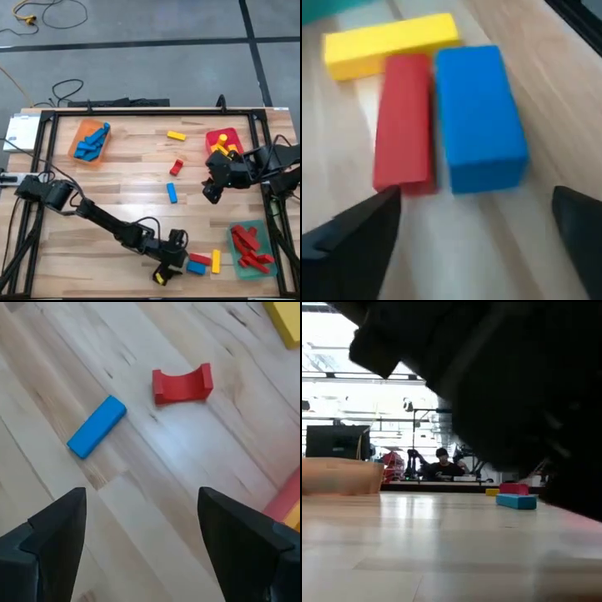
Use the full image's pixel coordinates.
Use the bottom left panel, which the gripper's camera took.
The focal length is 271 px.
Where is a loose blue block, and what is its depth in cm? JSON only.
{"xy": [97, 424], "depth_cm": 30.2}
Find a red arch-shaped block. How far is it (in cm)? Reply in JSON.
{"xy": [182, 384], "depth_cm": 30.2}
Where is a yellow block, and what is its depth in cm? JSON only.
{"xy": [288, 320], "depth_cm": 29.6}
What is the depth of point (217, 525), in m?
0.09
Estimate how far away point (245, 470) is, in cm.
28.7
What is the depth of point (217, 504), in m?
0.09
